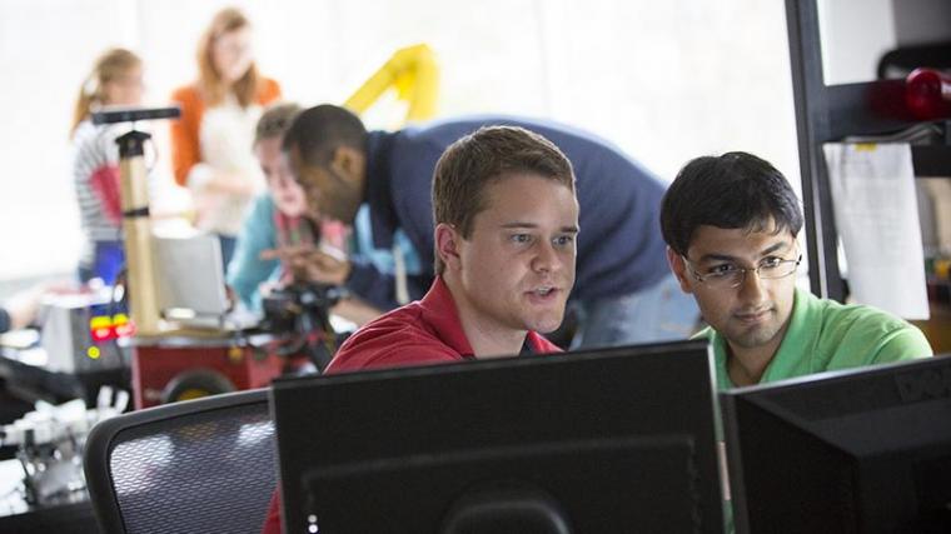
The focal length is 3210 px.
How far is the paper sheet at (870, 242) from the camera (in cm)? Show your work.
Edges: (866, 144), (892, 314)
Physical size ≈ 24.9 cm
Apparent size = √((892 − 866)² + (314 − 144)²) = 172 px
Depth = focal length × physical size / apparent size = 3210 × 24.9 / 172 = 464.7 cm
